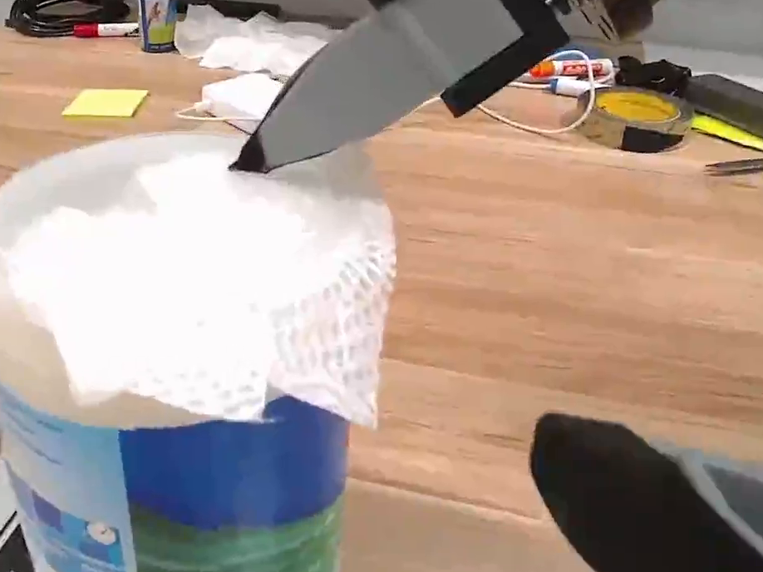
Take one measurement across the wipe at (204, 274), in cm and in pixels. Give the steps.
Real size ≈ 9.4 cm
Endpoints: (1, 255), (389, 293)
Size in pixels = √((389 − 1)² + (293 − 255)²) = 390 px
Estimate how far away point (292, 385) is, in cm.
17.3
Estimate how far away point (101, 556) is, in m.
0.21
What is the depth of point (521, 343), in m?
0.50
